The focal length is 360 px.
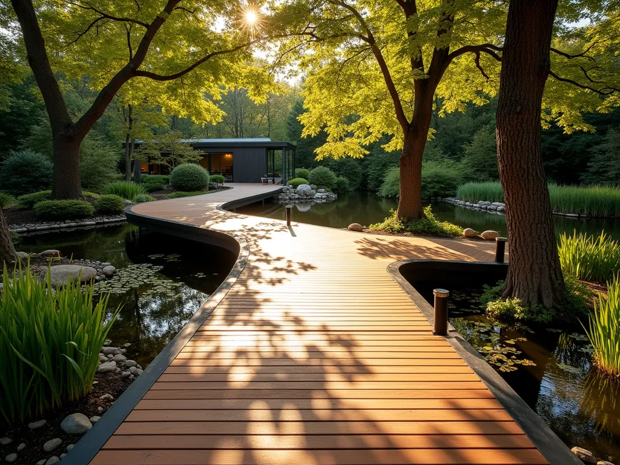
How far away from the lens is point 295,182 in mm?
23594

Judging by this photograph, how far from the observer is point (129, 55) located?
12031mm

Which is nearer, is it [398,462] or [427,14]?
[398,462]

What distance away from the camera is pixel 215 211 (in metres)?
11.0

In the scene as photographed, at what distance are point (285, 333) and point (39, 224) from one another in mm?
10226

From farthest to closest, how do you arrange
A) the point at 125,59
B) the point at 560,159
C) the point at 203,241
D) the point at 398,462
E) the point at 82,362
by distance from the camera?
the point at 560,159, the point at 125,59, the point at 203,241, the point at 82,362, the point at 398,462

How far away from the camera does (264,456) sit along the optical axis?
5.63 feet

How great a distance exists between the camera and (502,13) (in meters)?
6.00

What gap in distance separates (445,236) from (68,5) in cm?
1359

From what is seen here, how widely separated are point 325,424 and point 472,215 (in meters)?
15.6

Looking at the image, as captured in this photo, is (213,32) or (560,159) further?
(560,159)

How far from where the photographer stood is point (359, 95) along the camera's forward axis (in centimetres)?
952

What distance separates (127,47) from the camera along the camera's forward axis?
39.3ft

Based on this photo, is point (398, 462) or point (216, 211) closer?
point (398, 462)

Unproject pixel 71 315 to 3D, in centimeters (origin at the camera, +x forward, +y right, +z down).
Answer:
(254, -171, 59)

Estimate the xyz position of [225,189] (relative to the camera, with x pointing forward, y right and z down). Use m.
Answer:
(19.30, -4.58, -2.32)

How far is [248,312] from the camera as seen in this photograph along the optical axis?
3.56 metres

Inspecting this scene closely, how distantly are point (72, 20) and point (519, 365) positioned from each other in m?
14.0

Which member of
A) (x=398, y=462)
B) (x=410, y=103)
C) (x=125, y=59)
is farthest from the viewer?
(x=125, y=59)

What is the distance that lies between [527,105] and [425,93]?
4.50 m

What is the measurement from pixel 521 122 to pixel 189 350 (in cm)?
425

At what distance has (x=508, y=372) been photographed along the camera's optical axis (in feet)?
11.1

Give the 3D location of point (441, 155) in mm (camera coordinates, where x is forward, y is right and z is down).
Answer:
(27828, 10301, -6039)
